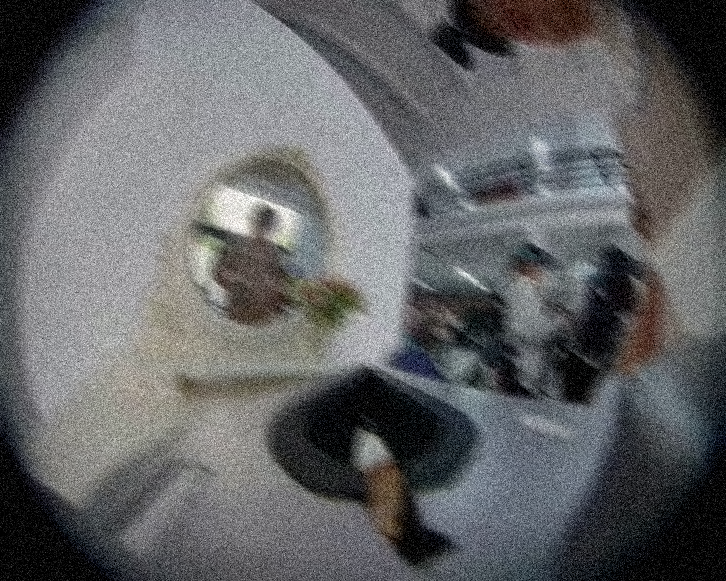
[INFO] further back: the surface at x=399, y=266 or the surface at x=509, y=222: The surface at x=509, y=222.
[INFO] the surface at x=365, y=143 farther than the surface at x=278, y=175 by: 259 mm.
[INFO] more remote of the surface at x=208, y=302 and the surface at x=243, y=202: The surface at x=243, y=202.
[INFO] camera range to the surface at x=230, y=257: 472 mm.
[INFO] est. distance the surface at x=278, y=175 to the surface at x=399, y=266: 784 mm.
